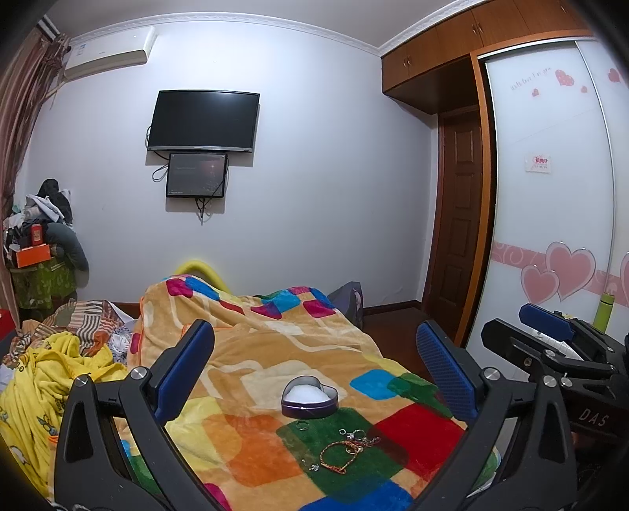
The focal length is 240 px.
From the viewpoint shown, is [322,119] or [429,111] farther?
[429,111]

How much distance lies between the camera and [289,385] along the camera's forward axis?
407 mm

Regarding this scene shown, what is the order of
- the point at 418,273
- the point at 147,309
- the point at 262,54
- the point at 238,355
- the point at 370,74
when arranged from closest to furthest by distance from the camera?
the point at 238,355 → the point at 147,309 → the point at 262,54 → the point at 370,74 → the point at 418,273

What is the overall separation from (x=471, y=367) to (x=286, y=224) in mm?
1668

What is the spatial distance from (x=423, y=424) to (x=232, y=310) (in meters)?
0.67

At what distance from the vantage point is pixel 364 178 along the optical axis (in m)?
1.86

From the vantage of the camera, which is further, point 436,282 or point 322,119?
point 436,282

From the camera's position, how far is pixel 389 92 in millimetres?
1704

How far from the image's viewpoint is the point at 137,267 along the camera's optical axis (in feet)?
4.42

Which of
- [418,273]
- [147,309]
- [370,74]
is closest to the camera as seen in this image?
[147,309]

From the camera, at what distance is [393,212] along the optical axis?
6.669 feet

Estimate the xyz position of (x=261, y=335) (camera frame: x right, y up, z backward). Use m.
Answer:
(-0.136, -0.206, -0.573)

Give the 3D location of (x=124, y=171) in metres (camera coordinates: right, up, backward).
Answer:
(-1.285, 0.551, -1.185)

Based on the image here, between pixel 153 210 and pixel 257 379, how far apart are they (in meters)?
1.41

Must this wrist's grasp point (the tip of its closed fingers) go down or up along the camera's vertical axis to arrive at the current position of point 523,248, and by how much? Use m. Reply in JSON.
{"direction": "up", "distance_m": 0.059}

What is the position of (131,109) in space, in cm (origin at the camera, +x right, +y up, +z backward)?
(-128.9, 100.9, -108.7)

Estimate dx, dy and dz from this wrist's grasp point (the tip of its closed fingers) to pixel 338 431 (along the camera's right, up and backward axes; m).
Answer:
(0.037, -0.254, -0.185)

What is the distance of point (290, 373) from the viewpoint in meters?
0.48

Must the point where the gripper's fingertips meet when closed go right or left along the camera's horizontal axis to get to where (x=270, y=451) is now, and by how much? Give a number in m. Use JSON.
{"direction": "left", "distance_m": 0.061}

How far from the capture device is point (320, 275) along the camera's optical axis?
1.89 metres

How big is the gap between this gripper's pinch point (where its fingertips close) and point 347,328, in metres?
0.79

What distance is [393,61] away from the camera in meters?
1.54

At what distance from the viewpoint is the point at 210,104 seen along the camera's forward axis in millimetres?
1256

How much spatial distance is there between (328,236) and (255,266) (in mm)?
592

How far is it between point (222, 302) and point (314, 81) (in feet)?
5.61

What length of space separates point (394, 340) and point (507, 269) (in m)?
1.05
